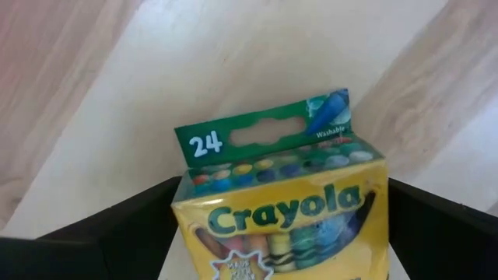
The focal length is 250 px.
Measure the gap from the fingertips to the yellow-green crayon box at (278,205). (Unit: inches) 1.1 inches.
